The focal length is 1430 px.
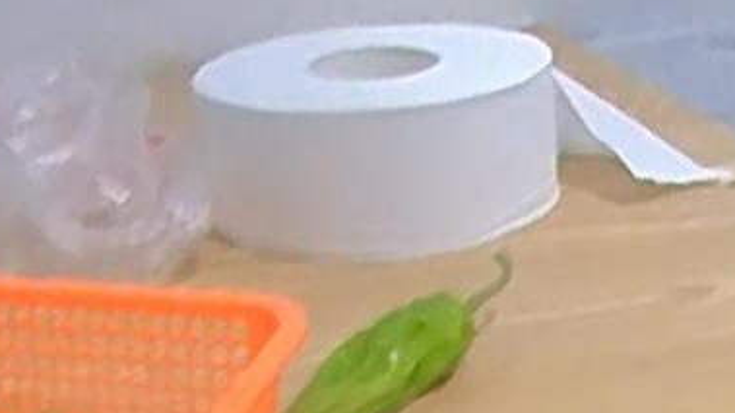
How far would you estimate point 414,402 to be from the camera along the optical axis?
0.68 metres

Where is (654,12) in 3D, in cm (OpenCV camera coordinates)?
(25.6, -17.3, 128.3)

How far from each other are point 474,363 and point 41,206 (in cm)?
25.1

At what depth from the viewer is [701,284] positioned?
0.73 meters

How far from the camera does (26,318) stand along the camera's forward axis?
0.61m

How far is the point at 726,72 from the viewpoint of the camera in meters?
1.36

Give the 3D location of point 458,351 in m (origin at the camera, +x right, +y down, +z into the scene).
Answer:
(0.045, 0.071, 0.700)

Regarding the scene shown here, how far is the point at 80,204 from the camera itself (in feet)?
2.53

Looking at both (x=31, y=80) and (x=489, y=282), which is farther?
(x=31, y=80)

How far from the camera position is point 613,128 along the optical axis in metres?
0.93

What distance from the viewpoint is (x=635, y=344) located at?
2.273 feet

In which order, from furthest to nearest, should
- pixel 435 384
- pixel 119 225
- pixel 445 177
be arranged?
pixel 445 177 → pixel 119 225 → pixel 435 384

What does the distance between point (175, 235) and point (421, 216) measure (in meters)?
0.16

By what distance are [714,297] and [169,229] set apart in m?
0.30

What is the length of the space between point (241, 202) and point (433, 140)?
0.436 feet

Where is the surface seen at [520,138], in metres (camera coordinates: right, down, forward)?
(0.094, -0.042, 0.884)

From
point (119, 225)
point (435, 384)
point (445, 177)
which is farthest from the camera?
point (445, 177)

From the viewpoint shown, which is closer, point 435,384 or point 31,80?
point 435,384

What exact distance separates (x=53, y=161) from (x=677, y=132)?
525mm

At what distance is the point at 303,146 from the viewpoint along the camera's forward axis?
0.82 m

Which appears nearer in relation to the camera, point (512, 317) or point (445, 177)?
point (512, 317)

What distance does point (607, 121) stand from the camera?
92.9 cm

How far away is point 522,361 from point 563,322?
3.6 cm
